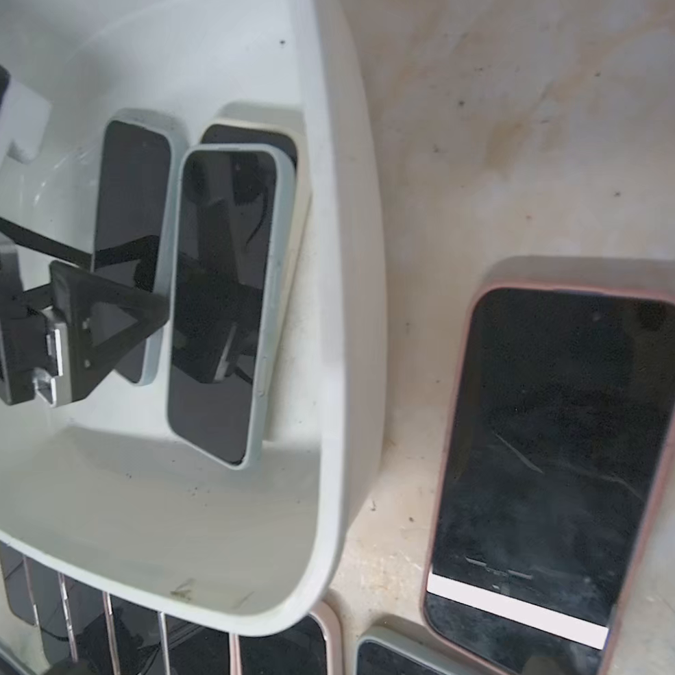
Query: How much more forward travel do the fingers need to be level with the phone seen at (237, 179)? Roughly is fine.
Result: Roughly 18 cm.
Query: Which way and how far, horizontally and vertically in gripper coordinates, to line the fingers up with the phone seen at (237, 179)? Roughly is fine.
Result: Left by 4 cm, up by 8 cm.
